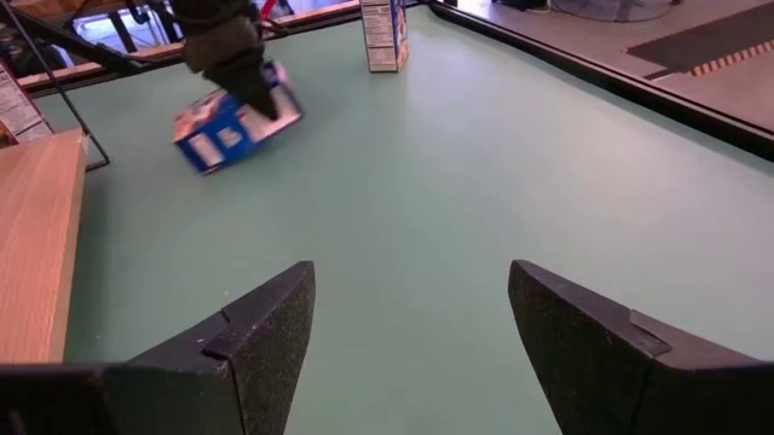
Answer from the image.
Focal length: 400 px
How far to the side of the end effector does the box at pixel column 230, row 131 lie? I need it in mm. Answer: left: 161 millimeters
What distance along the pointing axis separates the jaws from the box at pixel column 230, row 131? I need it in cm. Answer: 29.6 centimeters
